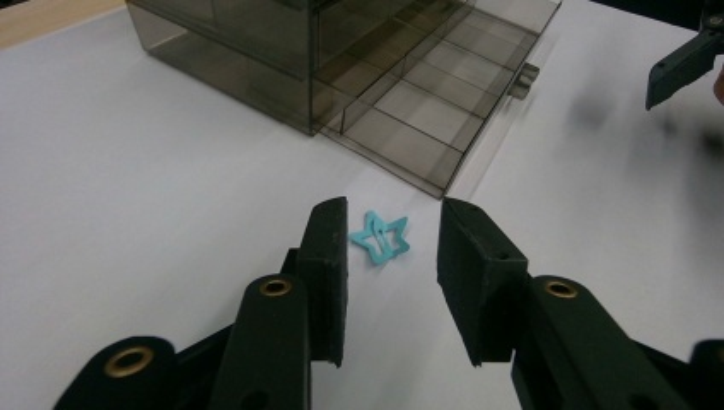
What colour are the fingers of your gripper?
They are black.
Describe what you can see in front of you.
My two gripper fingers are open over a white surface, with a small star-shaped clip lying between and beyond them. Behind it is a plastic storage unit with an open, divided drawer that looks empty. Part of another dark gripper-like device shows at the upper right.
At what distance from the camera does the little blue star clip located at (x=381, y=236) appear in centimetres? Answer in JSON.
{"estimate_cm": 17.2}
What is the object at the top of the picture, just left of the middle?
It's a see-through plastic drawer unit with one drawer pulled open.
